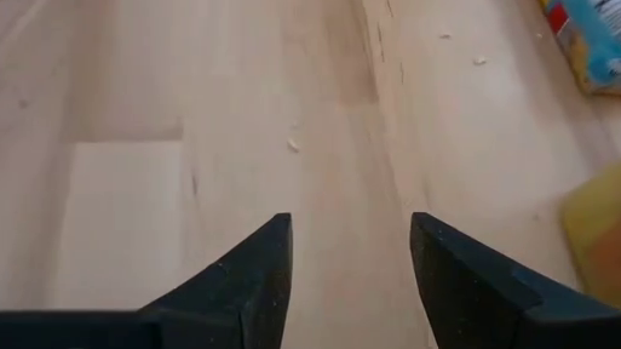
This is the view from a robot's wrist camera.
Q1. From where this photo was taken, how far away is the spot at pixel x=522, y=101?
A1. I'd estimate 21.4 centimetres.

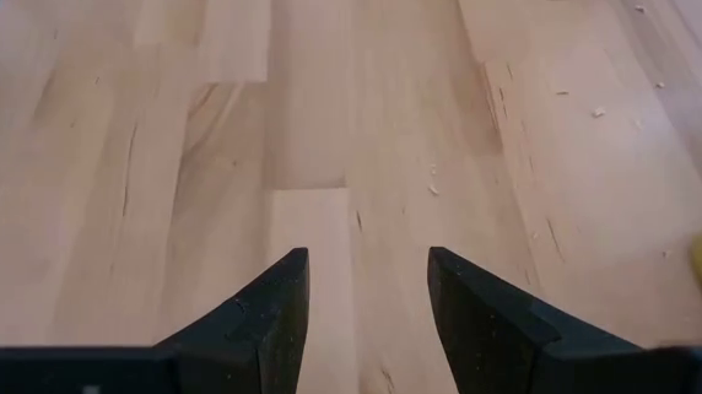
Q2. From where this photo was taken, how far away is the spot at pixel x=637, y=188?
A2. I'd estimate 22.8 centimetres.

